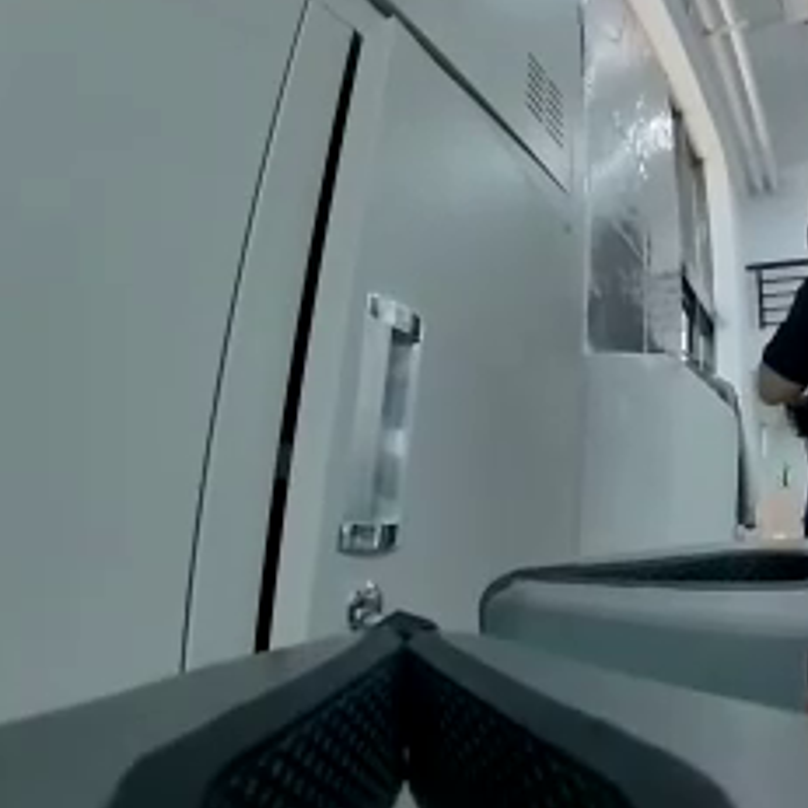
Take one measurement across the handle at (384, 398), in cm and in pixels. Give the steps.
True size ≈ 12.2 cm
Endpoints: (368, 552), (395, 302)
Apparent size = √((395 − 368)² + (552 − 302)²) = 251 px
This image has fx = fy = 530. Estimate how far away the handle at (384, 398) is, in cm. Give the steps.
Distance from the camera = focal length × true size ÷ apparent size = 530 × 12.2 ÷ 251 = 25.8 cm
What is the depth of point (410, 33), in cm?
28.3
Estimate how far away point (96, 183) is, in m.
0.15
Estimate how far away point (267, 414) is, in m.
0.20
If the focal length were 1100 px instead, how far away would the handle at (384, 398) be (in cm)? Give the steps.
Distance from the camera = focal length × true size ÷ apparent size = 1100 × 12.2 ÷ 251 = 53.5 cm
